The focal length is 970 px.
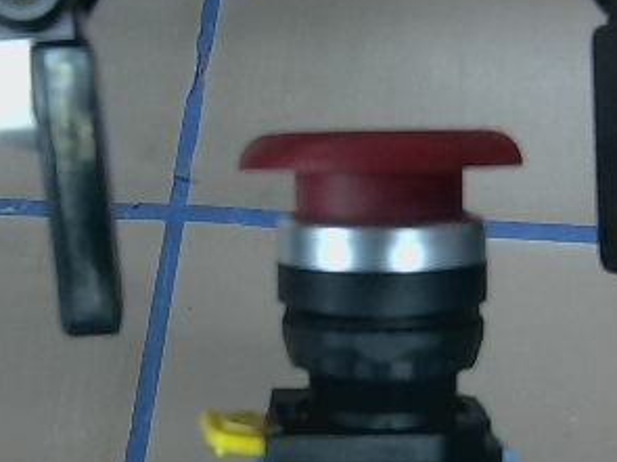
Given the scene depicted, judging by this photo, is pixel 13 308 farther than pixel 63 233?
Yes

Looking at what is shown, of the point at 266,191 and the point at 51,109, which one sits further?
the point at 266,191

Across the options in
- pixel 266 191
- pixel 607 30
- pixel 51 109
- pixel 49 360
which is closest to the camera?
pixel 51 109

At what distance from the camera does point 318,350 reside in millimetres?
137

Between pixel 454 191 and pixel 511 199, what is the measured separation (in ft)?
1.249

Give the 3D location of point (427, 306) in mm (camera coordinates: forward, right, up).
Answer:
(133, 16, -10)

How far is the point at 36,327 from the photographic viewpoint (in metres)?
0.498

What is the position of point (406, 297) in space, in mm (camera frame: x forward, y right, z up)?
(132, 13, -9)

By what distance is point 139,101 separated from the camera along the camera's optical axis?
55.6 centimetres

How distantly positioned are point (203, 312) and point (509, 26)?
0.240 meters

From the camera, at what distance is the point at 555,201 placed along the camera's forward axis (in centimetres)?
50.6

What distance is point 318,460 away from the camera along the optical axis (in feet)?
0.442

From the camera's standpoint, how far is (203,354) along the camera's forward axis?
483 mm

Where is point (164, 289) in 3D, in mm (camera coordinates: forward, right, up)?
(502, -75, -30)

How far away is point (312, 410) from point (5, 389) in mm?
379

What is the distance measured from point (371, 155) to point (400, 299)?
2.0 centimetres

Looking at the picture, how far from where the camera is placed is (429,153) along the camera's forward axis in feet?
0.437

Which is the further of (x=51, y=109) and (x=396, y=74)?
(x=396, y=74)

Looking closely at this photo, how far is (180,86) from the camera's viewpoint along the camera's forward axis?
0.559m

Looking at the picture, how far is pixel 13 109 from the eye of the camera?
0.121 metres

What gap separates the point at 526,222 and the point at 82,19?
1.325ft

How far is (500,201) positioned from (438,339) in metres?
0.385

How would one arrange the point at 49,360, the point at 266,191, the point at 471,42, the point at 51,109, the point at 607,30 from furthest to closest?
the point at 471,42, the point at 266,191, the point at 49,360, the point at 607,30, the point at 51,109
